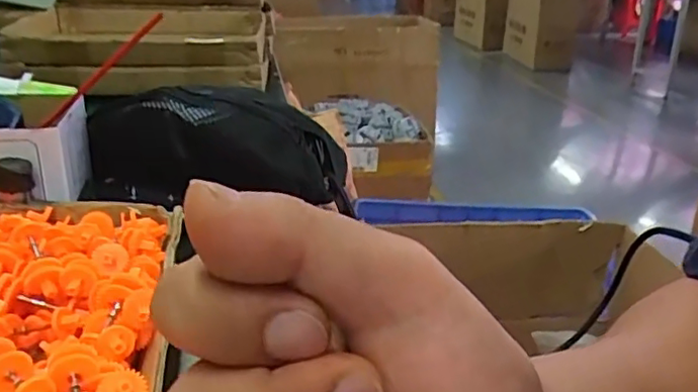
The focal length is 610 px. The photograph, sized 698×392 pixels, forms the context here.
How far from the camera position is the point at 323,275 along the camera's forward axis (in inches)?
5.48

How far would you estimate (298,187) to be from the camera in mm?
542

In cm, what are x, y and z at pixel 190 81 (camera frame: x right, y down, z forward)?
(-22.4, -16.2, 86.7)

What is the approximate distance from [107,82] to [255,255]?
0.828 meters

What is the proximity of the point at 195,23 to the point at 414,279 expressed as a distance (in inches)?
41.33

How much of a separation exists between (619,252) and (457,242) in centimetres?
29.0

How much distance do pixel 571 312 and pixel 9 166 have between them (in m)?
0.902

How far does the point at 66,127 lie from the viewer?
1.661 ft

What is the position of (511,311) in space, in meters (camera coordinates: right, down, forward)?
(0.274, 0.195, 1.033)

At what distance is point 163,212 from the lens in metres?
0.455

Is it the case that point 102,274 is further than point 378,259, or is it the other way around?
point 102,274

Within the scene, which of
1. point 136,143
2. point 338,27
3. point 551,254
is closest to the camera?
point 136,143

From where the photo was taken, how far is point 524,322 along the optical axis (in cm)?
105.8

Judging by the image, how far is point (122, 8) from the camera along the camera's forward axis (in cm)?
104.6

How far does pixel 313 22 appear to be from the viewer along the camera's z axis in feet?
7.944

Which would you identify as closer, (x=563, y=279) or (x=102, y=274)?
(x=102, y=274)

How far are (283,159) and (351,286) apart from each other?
0.403 m

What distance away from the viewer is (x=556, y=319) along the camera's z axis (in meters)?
1.059

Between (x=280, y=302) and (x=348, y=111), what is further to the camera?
(x=348, y=111)

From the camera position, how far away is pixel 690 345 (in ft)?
0.813

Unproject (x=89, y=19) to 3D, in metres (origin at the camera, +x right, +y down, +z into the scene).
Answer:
(-0.437, -0.298, 1.033)

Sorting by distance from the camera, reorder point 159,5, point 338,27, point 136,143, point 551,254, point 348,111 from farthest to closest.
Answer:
point 338,27 > point 348,111 > point 159,5 > point 551,254 > point 136,143

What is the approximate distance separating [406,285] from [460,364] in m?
0.022
